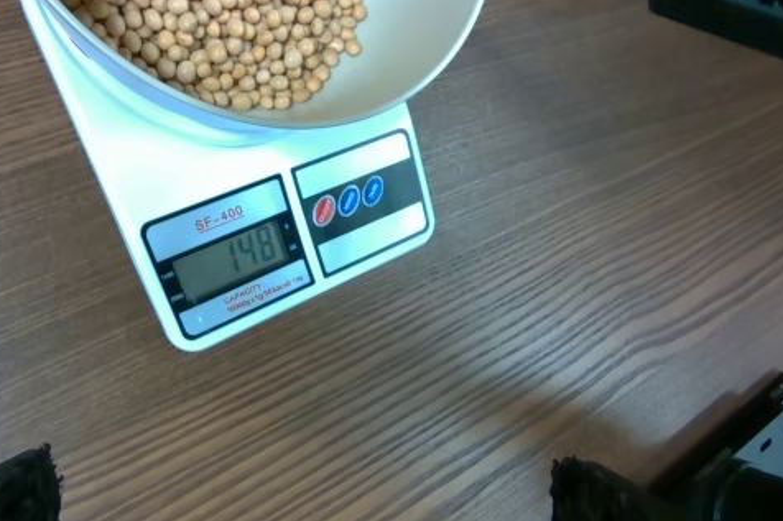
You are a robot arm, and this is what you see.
Operator: How far laterally do the gripper fingers have to travel to be aligned with the scale at x=264, y=212? Answer in centimetres. Use signs: + is right.
Robot: -2.5
Operator: Estimate the left/right move needed to align the gripper with the display at x=221, y=267. Answer in centimetres. Count right as positive.
Robot: -4.4
Operator: Estimate how much forward motion is left before the fingertips draw level with the scale at x=264, y=212. Answer in centimetres.
Robot: 16.5
